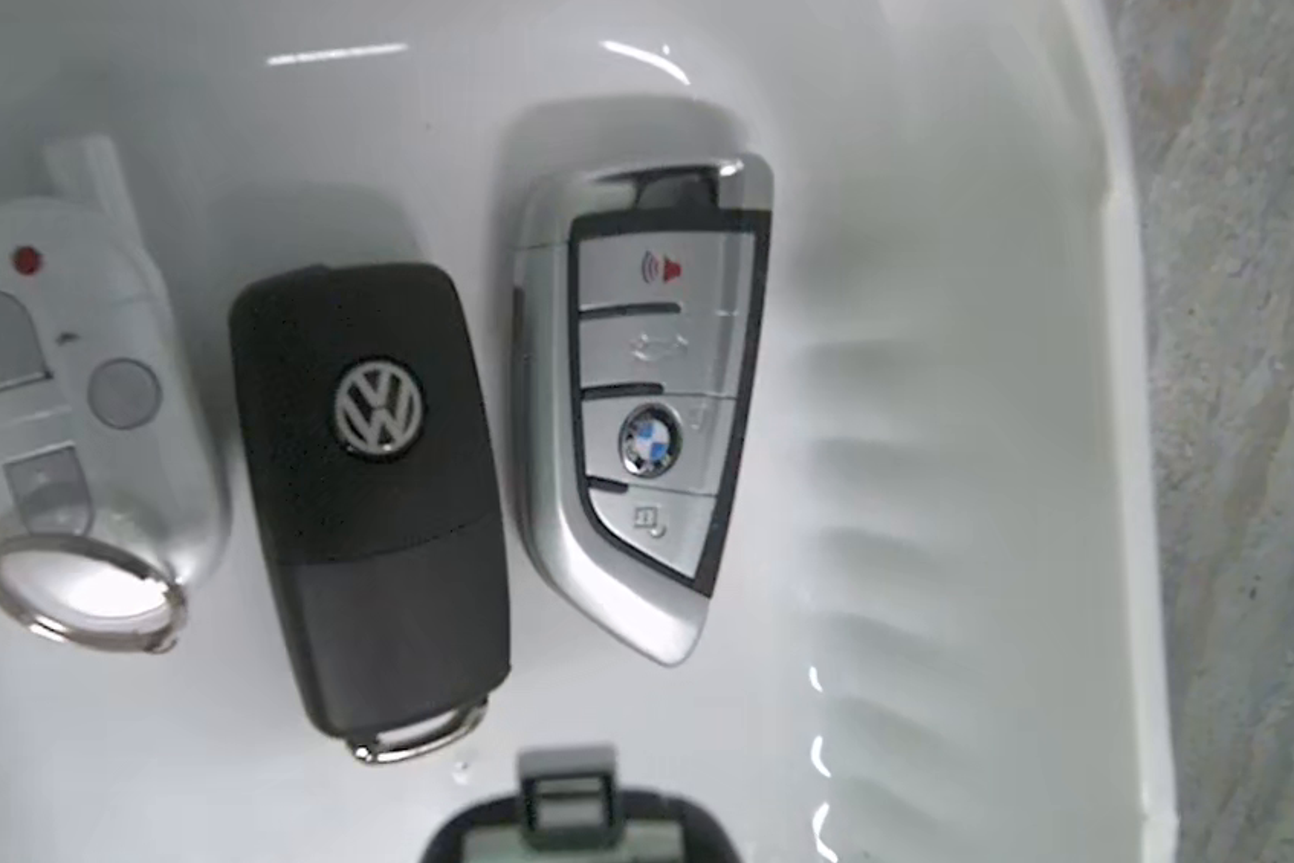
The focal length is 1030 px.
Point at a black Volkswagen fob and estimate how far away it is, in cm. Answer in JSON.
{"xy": [368, 446], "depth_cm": 14.4}
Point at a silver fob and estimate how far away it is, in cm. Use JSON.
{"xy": [643, 249], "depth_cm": 15.7}
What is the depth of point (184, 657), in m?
0.158
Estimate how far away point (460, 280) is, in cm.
16.3
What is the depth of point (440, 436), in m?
0.148
